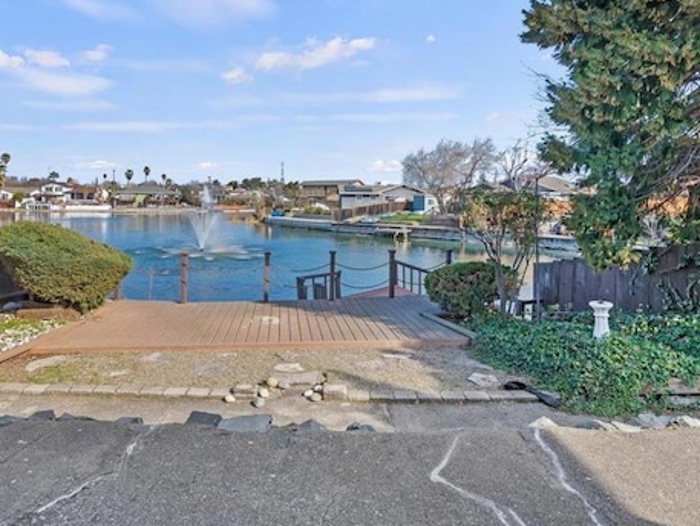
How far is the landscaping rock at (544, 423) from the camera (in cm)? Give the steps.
Endpoints: (528, 426), (556, 423)
Real span ≈ 17.2 cm
Span in the image = √((556 - 528)² + (426 - 423)²) = 28 px
Focal length ≈ 470 px
Depth = focal length × real span / span in the image = 470 × 17.2 / 28 = 288.7 cm
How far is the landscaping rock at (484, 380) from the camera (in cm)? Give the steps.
Endpoints: (466, 378), (498, 381)
Real span ≈ 26.9 cm
Span in the image = √((498 - 466)² + (381 - 378)²) = 32 px
Depth = focal length × real span / span in the image = 470 × 26.9 / 32 = 395.1 cm
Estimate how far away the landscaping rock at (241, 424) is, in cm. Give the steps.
Endpoints: (218, 424), (271, 422)
Real span ≈ 29.6 cm
Span in the image = √((271 - 218)² + (424 - 422)²) = 53 px
Depth = focal length × real span / span in the image = 470 × 29.6 / 53 = 262.5 cm
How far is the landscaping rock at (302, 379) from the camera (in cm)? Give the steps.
Endpoints: (278, 381), (325, 378)
Real span ≈ 39.7 cm
Span in the image = √((325 - 278)² + (381 - 378)²) = 47 px
Depth = focal length × real span / span in the image = 470 × 39.7 / 47 = 397.0 cm
